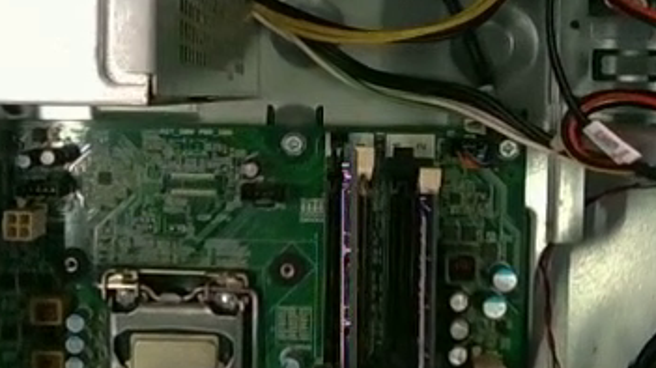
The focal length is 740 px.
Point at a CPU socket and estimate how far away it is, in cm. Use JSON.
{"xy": [182, 335], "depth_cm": 25.0}
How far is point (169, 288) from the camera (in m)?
0.254
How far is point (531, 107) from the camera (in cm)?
25.7
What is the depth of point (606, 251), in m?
0.264
